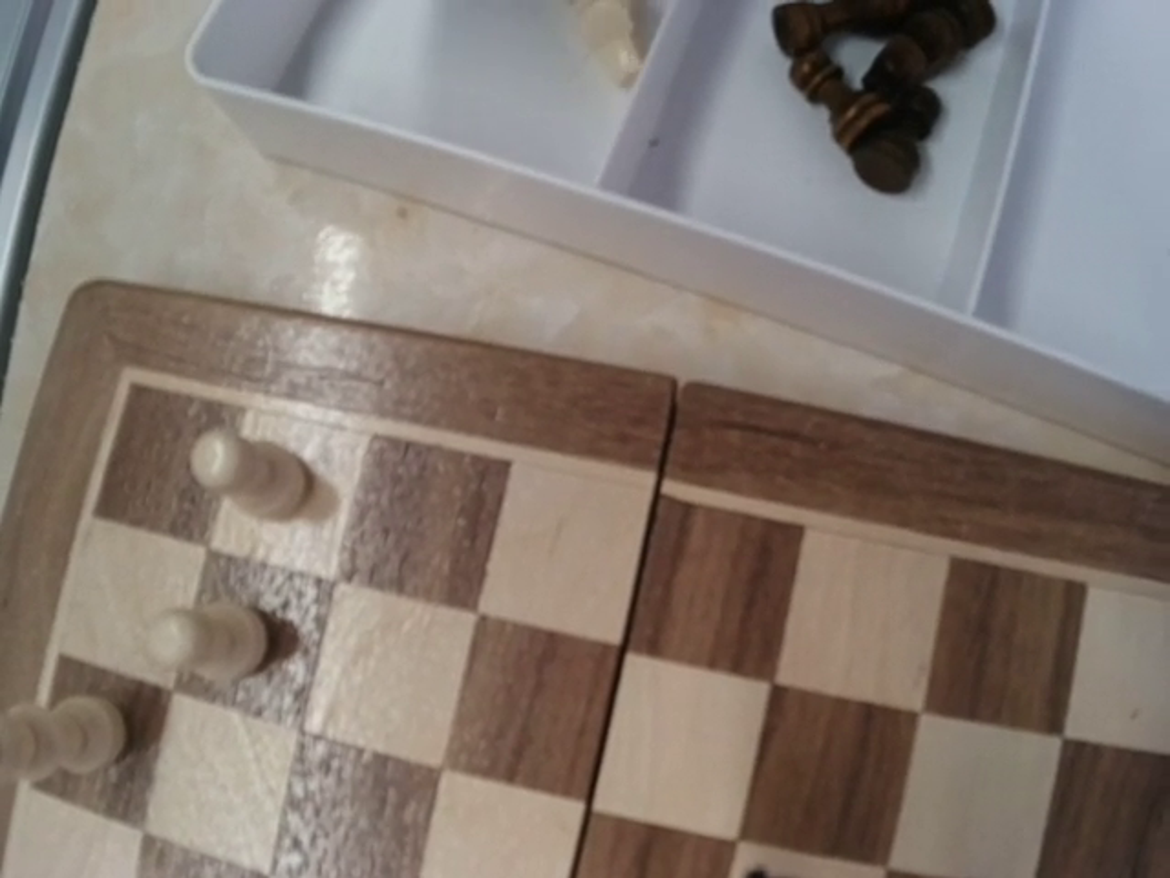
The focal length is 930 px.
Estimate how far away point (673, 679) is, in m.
0.174
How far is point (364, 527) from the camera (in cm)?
18.5
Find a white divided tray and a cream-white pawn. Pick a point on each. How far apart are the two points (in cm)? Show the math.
White divided tray: pixel (1010, 278), depth ≈ 20.7 cm
Cream-white pawn: pixel (262, 476), depth ≈ 17.1 cm
Offset across the image ≈ 16.8 cm
Depth offset = 20.7 − 17.1 = 3.6 cm
Straight-line distance = √(offset across the image² + depth offset²) = √(16.8² + 3.6²) = 17.2 cm
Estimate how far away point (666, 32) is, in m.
0.221
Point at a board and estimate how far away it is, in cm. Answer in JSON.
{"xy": [607, 622], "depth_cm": 17.7}
